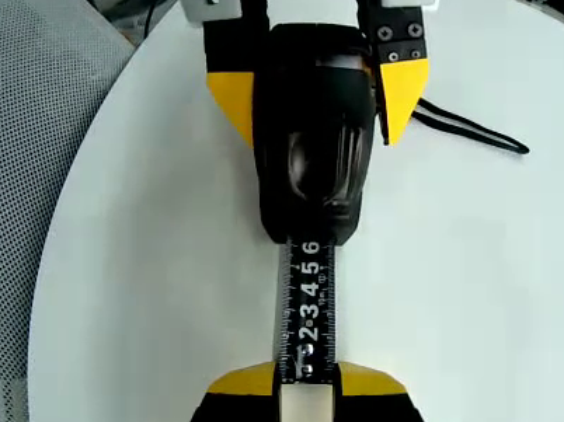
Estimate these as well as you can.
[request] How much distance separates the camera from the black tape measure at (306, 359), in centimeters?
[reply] 11.6 centimeters, roughly.
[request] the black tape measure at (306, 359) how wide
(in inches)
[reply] That'd be about 0.9 inches.
